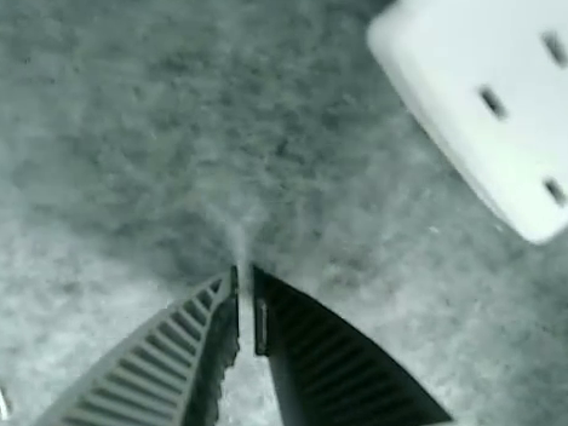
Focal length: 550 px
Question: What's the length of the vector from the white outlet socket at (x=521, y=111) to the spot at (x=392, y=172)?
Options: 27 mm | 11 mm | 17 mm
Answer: 27 mm

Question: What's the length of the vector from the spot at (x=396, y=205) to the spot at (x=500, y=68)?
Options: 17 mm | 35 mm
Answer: 35 mm

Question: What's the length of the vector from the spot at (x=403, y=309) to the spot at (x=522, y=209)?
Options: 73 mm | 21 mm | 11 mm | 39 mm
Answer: 39 mm

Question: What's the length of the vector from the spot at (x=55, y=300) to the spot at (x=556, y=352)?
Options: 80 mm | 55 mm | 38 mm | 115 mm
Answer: 115 mm

